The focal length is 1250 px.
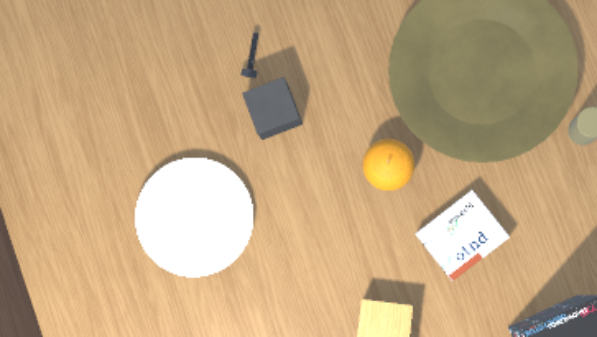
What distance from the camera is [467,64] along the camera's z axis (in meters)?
1.487

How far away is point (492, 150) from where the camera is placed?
1463mm

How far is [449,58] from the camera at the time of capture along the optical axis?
4.888 ft

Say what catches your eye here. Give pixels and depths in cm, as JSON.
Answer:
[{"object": "box", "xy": [462, 235], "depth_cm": 144.5}]

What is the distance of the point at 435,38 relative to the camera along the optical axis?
1492 millimetres

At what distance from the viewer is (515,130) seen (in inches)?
57.79

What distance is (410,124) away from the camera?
1.470 meters

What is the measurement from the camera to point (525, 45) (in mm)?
1484

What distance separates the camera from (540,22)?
4.842 feet
